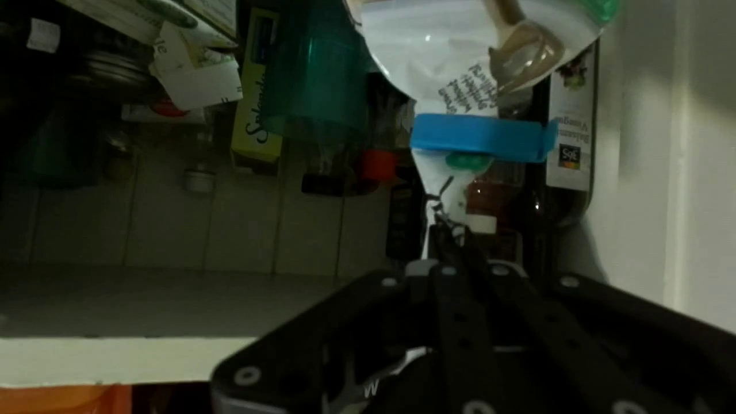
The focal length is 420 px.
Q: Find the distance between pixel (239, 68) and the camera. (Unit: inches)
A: 16.7 inches.
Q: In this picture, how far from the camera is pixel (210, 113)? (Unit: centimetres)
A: About 42.5 centimetres.
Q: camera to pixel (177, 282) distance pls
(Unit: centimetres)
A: It's roughly 37.3 centimetres from the lens.
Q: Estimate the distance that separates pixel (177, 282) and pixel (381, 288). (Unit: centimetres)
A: The distance is about 31.4 centimetres.
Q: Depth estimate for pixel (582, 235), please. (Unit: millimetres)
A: 360 millimetres from the camera.
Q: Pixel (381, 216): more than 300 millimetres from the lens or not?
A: yes
